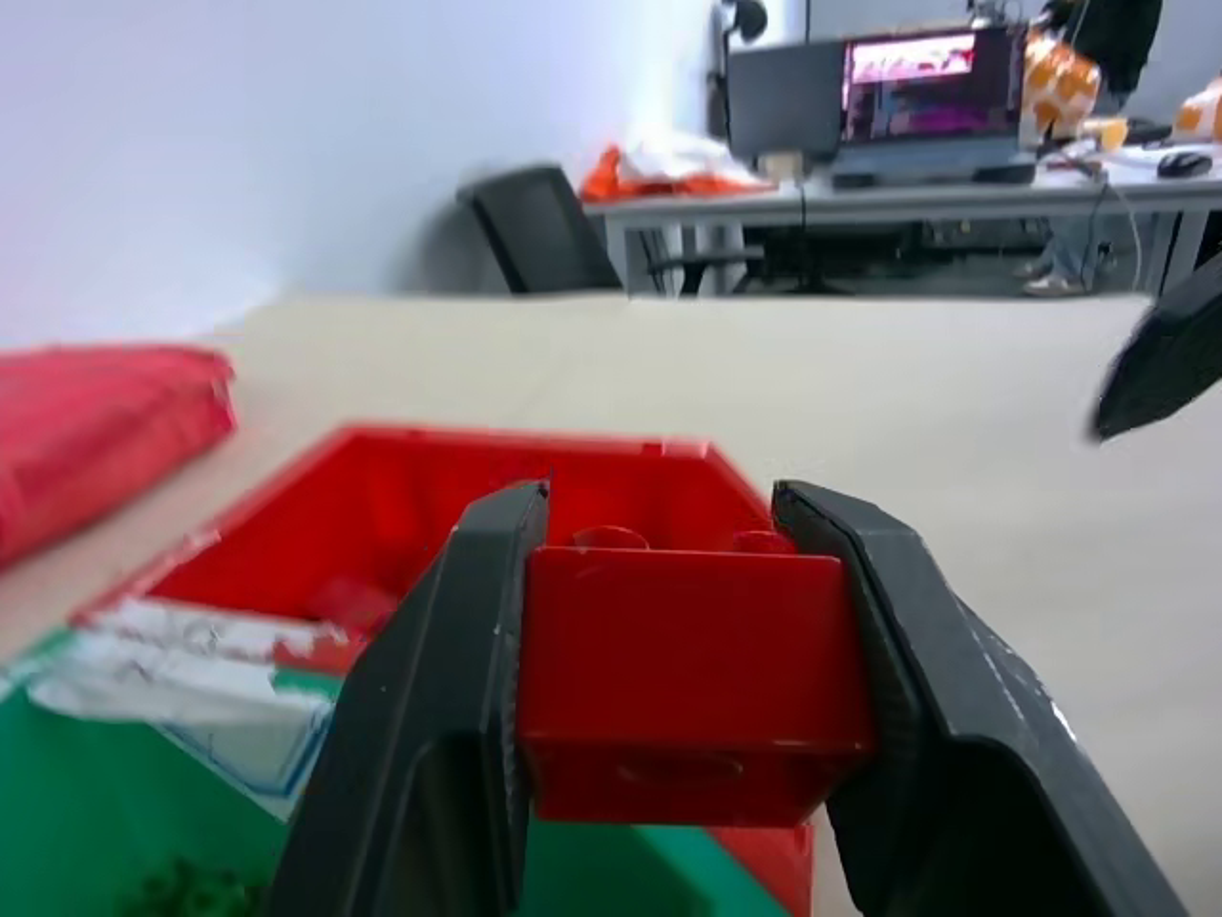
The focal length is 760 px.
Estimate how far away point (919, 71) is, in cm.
142.7
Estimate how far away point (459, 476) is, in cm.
27.1
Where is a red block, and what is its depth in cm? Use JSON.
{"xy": [686, 675], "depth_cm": 6.9}
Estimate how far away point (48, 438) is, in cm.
37.5
